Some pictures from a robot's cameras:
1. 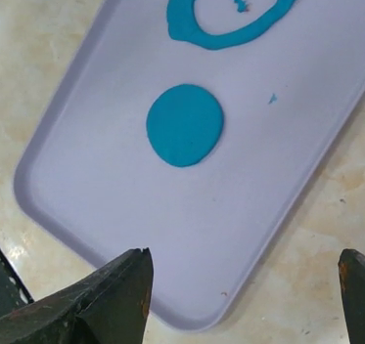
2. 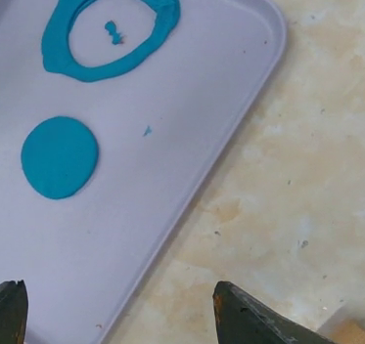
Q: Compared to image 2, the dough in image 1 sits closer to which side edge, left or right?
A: Right
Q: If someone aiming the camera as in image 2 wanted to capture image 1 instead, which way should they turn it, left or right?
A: Left
